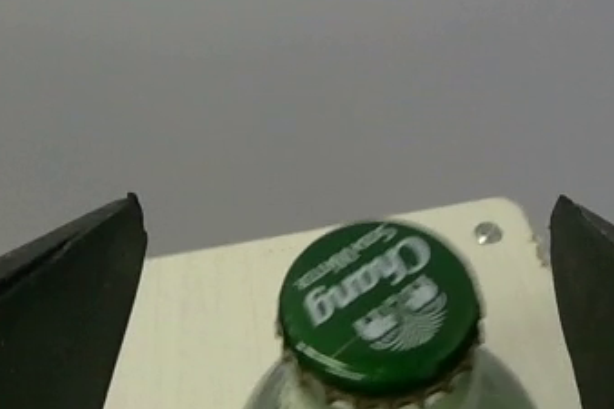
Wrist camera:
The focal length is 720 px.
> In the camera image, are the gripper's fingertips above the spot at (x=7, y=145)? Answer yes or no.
no
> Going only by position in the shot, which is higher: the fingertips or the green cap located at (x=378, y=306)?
the fingertips
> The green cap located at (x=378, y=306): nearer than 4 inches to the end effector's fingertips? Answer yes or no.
yes
